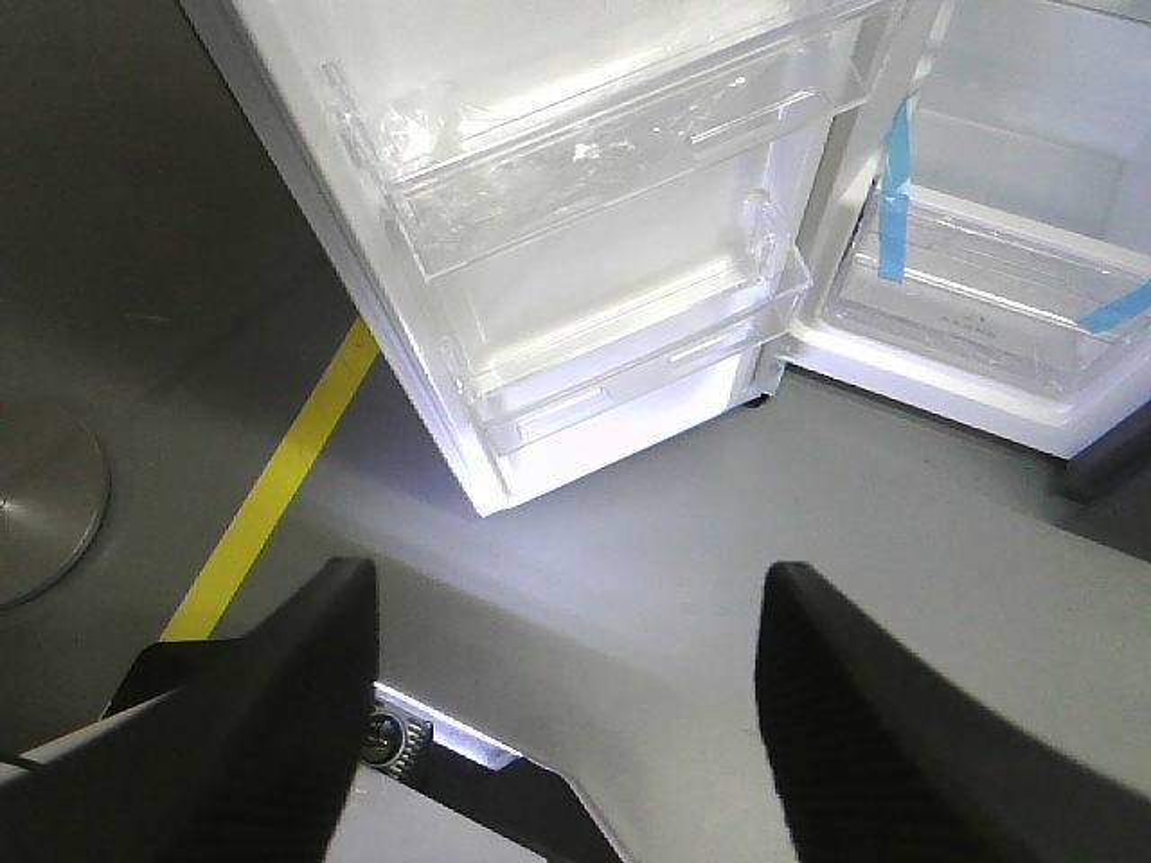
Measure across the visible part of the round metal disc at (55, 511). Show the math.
Real span ≈ 24.8 cm
Endpoints: (55, 401), (55, 585)
Apparent span = 585 - 401 = 184 px
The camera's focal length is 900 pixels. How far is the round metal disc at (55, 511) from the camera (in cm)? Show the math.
Depth = focal length · real span / apparent span = 900 · 24.8 / 184 = 121.3 cm
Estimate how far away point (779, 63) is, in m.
0.507
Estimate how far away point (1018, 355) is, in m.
1.009
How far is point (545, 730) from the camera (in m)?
1.022
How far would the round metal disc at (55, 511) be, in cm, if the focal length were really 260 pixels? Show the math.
Depth = focal length · real span / apparent span = 260 · 24.8 / 184 = 35.0 cm
